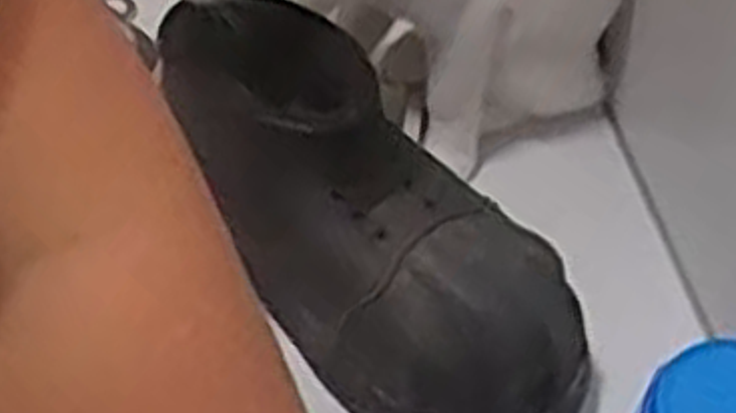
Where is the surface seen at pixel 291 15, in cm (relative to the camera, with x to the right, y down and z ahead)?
(-3.7, -9.3, 66.3)

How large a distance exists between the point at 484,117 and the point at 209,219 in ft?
1.581

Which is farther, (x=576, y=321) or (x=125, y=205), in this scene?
(x=576, y=321)

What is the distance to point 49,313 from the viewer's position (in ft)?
0.827

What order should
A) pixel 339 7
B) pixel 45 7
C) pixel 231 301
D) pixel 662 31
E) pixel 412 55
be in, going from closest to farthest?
pixel 45 7 < pixel 231 301 < pixel 339 7 < pixel 412 55 < pixel 662 31

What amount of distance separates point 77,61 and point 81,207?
1.07 inches

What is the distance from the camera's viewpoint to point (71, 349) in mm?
252

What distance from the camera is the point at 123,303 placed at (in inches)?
10.03

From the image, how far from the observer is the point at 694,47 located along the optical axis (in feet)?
2.840

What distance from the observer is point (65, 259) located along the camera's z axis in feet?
0.830

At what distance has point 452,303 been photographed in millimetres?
611

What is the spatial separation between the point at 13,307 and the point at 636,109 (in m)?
0.715

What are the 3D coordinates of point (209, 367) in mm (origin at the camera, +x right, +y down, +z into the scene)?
(-30, 30, 262)

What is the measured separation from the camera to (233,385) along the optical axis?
0.264 m

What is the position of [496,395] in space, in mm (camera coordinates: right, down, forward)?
(56, 82, 604)

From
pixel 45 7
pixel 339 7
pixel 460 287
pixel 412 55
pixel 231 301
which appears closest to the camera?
pixel 45 7

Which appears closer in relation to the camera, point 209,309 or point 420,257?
point 209,309

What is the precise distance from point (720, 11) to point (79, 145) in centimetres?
63.7

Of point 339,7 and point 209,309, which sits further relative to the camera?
point 339,7

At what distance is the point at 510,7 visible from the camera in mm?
689

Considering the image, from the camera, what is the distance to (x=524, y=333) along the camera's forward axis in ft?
1.966

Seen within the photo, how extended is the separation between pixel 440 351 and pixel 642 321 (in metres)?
0.191

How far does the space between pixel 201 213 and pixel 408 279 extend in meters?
0.348
